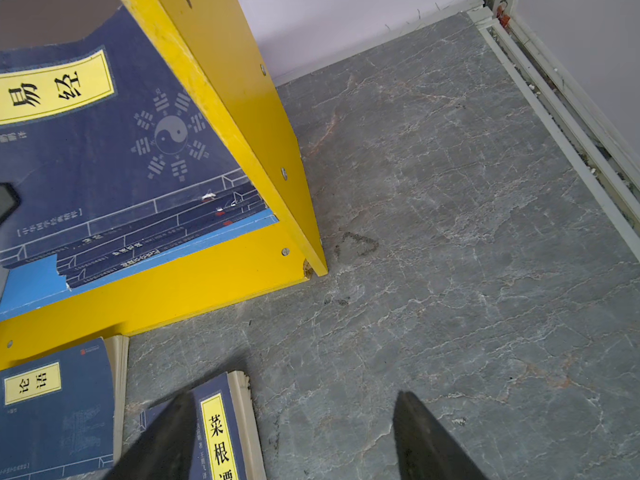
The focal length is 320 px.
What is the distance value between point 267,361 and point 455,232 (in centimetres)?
24.0

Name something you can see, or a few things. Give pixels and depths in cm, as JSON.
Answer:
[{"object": "navy book", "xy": [91, 138], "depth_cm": 20.8}, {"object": "grey frame rail", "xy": [619, 202], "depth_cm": 33.4}]

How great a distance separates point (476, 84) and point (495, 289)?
253 mm

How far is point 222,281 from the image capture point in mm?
383

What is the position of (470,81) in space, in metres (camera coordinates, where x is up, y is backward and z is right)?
(0.193, -0.427, 0.193)

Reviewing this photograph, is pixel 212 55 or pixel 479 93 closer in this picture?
pixel 212 55

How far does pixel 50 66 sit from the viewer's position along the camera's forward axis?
0.196m

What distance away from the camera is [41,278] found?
272mm

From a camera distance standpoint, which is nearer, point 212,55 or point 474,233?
point 212,55

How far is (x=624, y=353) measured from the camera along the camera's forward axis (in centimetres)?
28.5

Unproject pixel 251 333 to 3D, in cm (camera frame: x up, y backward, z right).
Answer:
(-9.9, -36.0, -8.0)

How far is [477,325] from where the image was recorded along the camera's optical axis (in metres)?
0.315

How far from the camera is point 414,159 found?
15.72 inches

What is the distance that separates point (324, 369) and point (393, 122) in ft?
0.989

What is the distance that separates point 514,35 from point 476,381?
16.49 inches

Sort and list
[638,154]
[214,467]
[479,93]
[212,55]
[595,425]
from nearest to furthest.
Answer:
[212,55], [595,425], [214,467], [638,154], [479,93]

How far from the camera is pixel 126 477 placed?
0.197ft

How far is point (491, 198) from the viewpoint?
1.183 ft
